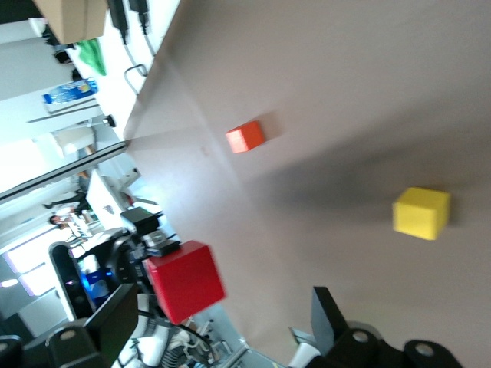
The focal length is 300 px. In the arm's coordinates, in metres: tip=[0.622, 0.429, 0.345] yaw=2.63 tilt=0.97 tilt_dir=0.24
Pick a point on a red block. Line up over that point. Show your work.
Red block: at (185, 279)
Spot straight below the gripper: (449, 102)
Error right in the image ≈ -0.089 m
Error up in the image ≈ -0.109 m
Image right, in the arm's axes = (cos(yaw), sin(yaw)) = (cos(2.63), sin(2.63)) = (-0.872, 0.490)
Image up, in the arm's axes = (-sin(yaw), cos(yaw)) = (-0.490, -0.872)
Move = error right * image right + error up * image up = -0.089 * (-0.872, 0.490) + (-0.109) * (-0.490, -0.872) = (0.131, 0.051) m
Target = tip + move = (0.622, 0.429) + (0.131, 0.051) = (0.753, 0.480) m
Distance to move = sqrt(0.131^2 + 0.051^2) = 0.141 m
Already lined up (within 0.02 m)? 0.141 >= 0.02, so no
